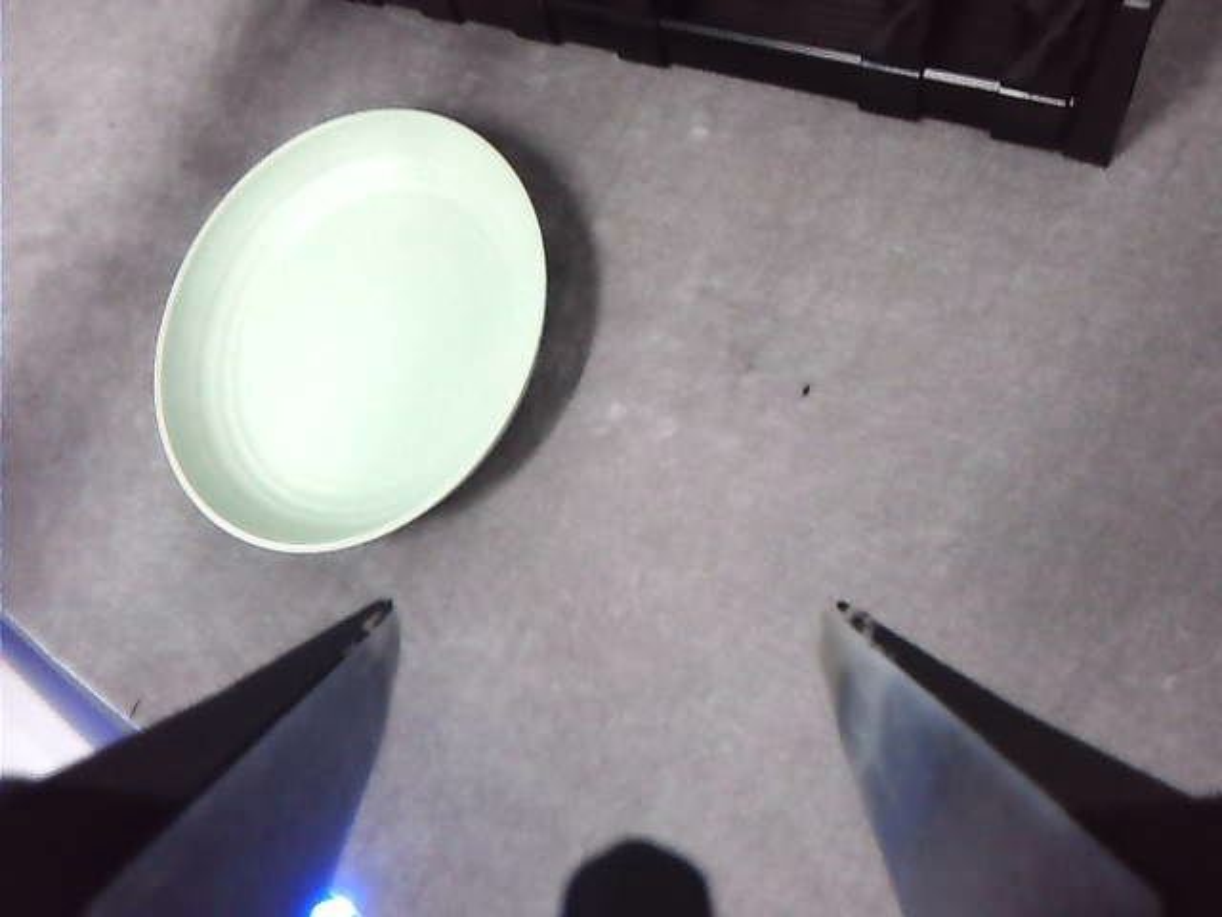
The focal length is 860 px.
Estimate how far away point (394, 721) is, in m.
0.35
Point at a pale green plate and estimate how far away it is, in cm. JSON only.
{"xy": [354, 319], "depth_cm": 39.7}
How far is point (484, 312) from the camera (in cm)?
37.2
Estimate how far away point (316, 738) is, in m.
0.10
